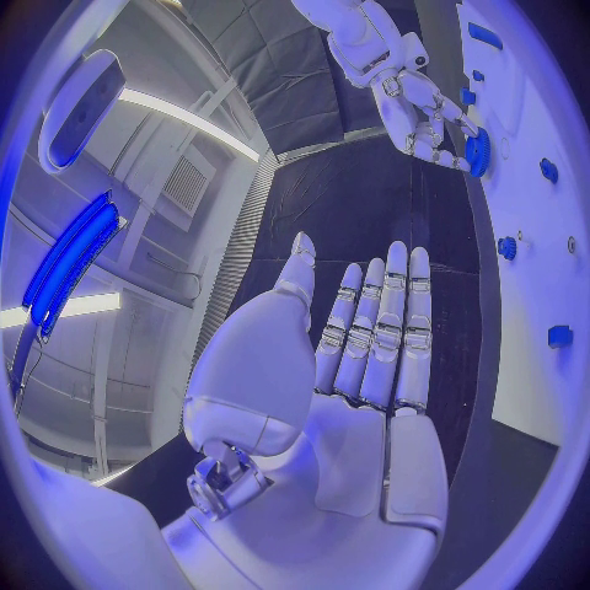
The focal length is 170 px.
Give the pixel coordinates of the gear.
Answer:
[476,151]

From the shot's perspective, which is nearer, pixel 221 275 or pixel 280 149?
pixel 280 149

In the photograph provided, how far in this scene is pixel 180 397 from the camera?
4.427ft

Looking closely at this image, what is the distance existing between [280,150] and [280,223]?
0.599m

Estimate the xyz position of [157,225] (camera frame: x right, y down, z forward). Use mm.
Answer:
(-1697, -695, 1565)

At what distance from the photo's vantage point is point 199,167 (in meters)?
1.832

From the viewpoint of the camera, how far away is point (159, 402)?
1476mm

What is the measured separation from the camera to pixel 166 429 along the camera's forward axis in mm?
1337

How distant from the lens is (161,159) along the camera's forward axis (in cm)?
130.4

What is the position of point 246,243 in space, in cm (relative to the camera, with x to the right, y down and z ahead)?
(-42.5, -35.3, 134.1)

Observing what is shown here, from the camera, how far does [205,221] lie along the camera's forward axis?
199.0cm

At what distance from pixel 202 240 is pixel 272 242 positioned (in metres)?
1.308

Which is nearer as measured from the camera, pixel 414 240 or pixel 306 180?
pixel 414 240

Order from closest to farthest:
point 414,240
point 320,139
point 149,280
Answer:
point 414,240 < point 320,139 < point 149,280

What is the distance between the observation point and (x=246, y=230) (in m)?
1.408

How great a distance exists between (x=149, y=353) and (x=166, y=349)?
0.235 meters

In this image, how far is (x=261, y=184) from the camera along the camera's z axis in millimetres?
1512

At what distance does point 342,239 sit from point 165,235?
207.4 cm
